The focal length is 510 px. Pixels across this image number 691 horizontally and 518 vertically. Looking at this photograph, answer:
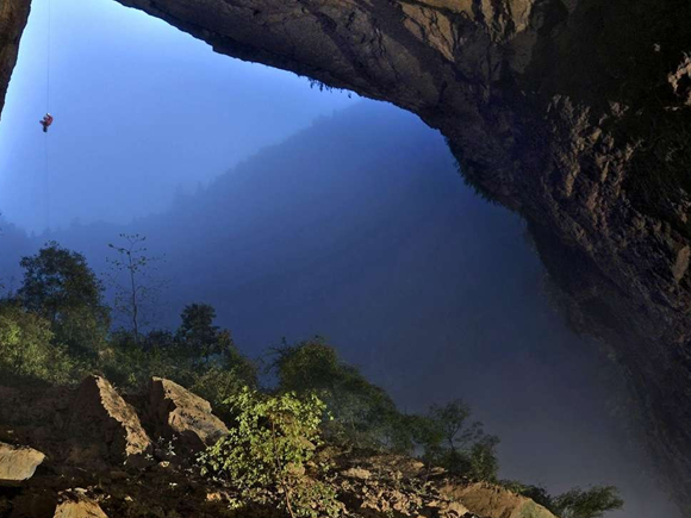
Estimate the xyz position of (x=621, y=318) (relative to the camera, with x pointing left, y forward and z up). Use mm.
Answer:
(-15236, 29858, -3389)

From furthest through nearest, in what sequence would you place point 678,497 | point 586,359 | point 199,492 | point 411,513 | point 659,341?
point 586,359 → point 678,497 → point 659,341 → point 411,513 → point 199,492

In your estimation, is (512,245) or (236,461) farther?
(512,245)

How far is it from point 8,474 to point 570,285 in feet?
105

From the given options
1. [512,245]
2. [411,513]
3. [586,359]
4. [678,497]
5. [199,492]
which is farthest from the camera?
[512,245]

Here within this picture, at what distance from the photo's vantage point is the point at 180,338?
91.4 ft

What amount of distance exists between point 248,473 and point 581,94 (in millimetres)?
18486

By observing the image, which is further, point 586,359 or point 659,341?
point 586,359

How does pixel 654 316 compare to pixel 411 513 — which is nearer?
pixel 411 513

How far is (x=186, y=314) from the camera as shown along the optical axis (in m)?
28.3

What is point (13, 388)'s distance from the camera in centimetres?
1064

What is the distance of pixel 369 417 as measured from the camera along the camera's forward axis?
23053 mm

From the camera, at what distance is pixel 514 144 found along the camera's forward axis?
26217 millimetres

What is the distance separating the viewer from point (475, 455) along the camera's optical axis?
18083 millimetres

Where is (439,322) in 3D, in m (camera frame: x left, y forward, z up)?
(-14.15, 80.02, -9.92)

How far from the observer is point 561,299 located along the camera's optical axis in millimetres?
38849

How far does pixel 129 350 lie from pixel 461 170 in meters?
22.4

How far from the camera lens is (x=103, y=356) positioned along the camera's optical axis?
2057cm

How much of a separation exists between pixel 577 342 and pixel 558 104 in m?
38.5

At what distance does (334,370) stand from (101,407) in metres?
14.3

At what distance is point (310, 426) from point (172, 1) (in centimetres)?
2255

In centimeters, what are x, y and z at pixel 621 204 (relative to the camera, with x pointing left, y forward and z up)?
(-1061, 2093, 209)

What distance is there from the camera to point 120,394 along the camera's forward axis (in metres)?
11.7
